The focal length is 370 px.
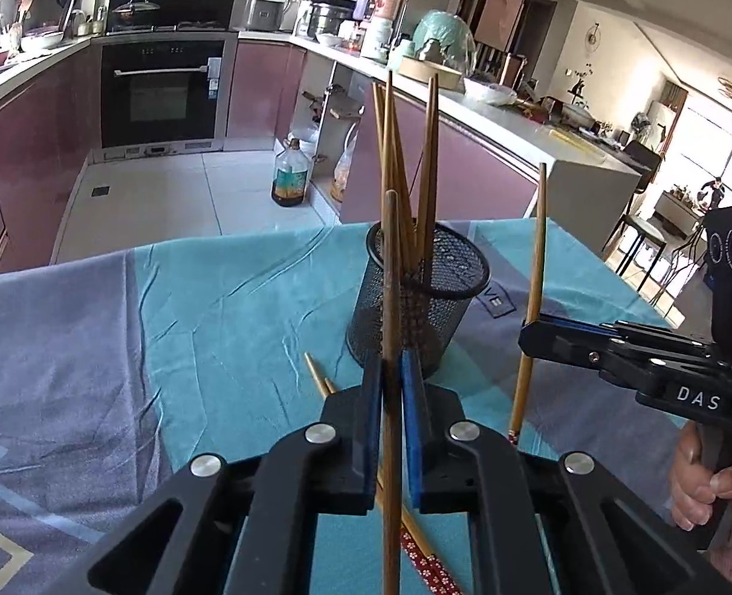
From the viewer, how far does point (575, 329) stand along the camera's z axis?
0.154m

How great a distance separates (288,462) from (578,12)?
5016 millimetres

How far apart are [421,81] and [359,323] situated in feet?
3.395

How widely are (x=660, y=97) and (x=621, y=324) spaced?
22.638ft

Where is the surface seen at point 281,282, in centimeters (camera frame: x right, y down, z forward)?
(-7.3, -1.3, 31.8)

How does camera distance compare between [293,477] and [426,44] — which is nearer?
[293,477]

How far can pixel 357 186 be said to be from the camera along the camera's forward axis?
1439mm

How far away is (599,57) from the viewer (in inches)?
133.30

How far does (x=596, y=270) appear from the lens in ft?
1.571

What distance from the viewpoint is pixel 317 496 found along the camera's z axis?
0.067 meters

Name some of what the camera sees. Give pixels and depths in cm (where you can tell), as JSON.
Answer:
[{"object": "dark brown chopstick", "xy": [389, 263]}, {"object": "teal tablecloth", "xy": [217, 335], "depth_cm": 25.9}, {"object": "oil bottle", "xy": [289, 178], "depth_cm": 173.0}]

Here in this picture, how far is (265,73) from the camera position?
1911mm

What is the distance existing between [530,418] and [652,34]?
217.58 inches

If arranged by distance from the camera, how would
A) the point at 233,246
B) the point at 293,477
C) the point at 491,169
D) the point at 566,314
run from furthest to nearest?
1. the point at 491,169
2. the point at 566,314
3. the point at 233,246
4. the point at 293,477

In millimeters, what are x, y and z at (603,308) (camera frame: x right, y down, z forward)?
(300, 20, 404)

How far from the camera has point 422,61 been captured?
1.037 metres

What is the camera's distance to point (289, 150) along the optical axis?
1.673 metres

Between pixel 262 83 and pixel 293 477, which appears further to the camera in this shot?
pixel 262 83
